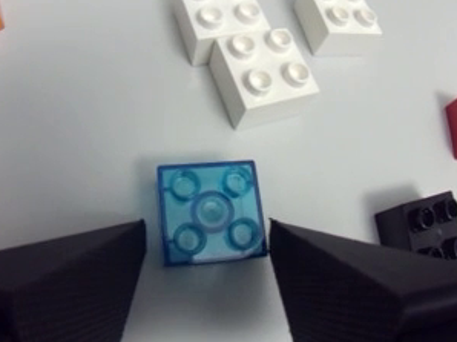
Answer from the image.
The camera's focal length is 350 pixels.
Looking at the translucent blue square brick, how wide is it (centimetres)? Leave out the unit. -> 3.0
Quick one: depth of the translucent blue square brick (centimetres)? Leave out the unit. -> 10.0
